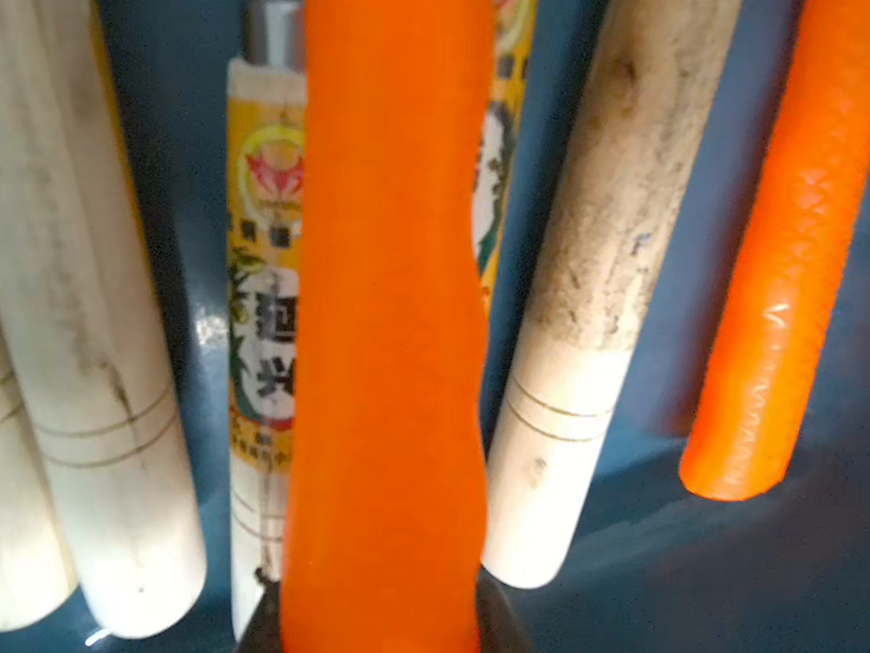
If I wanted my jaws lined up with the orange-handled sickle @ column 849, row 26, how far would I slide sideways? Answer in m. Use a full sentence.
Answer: For the fingers to line up with the orange-handled sickle @ column 849, row 26, the hand should shift 0.091 m to the right.
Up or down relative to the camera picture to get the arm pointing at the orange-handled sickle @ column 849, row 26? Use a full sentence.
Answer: In this camera frame, the fingers aim at the orange-handled sickle @ column 849, row 26 once they move up.
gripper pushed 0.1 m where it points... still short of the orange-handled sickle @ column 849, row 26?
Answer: No
